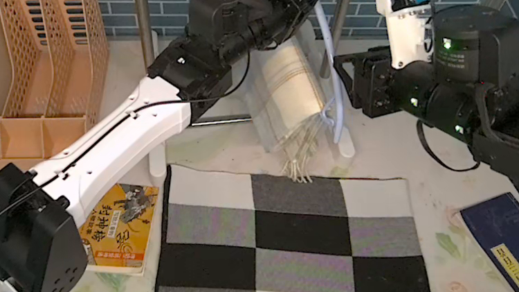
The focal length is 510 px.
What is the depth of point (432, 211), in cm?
95.7
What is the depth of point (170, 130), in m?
0.573
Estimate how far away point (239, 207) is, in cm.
94.6
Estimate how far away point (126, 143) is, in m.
0.527
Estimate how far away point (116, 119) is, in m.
0.540
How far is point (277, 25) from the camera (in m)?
0.646
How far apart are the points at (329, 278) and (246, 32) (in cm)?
49.0
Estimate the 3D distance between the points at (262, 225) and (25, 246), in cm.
51.9
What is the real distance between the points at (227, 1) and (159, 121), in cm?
15.0
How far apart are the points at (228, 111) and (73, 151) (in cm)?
61.4
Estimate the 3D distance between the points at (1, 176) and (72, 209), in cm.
7.6
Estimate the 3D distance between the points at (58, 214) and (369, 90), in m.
0.339
